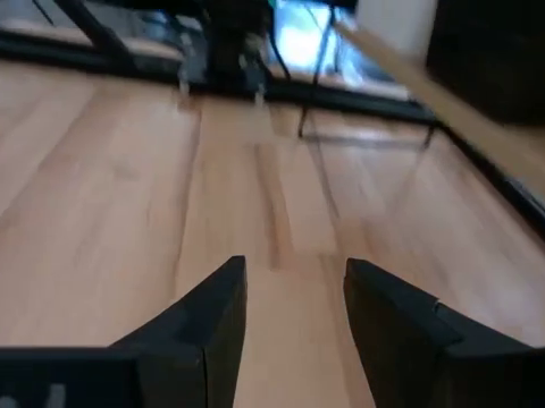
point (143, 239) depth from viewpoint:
289 millimeters
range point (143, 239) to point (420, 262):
243 millimeters
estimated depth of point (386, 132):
551 millimeters
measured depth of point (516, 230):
416 millimeters
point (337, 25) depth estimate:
391 millimeters
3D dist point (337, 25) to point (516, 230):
301 millimeters
